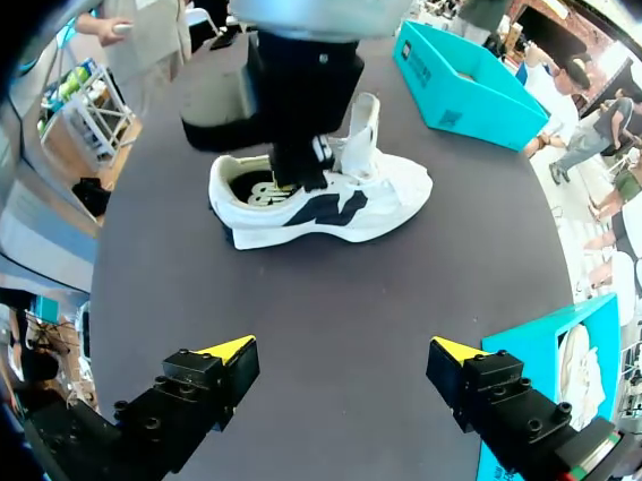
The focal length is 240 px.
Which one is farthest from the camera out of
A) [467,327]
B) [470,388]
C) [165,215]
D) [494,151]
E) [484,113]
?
[494,151]

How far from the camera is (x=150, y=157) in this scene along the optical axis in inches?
14.41

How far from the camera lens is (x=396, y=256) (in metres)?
0.313

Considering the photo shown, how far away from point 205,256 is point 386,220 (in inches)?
9.72

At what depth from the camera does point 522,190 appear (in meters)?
0.383

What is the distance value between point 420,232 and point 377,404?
0.811ft

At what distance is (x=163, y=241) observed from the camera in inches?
12.06

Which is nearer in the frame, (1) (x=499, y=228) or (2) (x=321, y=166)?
(2) (x=321, y=166)

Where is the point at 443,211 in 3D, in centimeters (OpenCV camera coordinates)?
(19.4, -5.0, 34.4)

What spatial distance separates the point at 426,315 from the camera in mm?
284

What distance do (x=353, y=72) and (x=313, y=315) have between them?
0.254 m

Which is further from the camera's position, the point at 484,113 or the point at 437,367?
the point at 484,113

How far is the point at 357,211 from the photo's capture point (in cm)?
27.6

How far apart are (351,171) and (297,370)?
23.5 centimetres

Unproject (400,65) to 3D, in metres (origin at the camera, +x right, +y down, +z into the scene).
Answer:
(0.201, -0.488, 0.497)

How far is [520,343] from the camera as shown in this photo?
25.8 centimetres

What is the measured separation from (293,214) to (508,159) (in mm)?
531

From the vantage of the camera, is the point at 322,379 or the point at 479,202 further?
the point at 479,202

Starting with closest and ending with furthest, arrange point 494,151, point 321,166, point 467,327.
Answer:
point 321,166
point 467,327
point 494,151

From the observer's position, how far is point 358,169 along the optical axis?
23.2cm

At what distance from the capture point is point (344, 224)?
0.288 metres

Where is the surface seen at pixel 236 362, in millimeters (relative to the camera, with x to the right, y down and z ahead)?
(-35, 48, 81)

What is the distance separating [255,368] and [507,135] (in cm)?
62.9
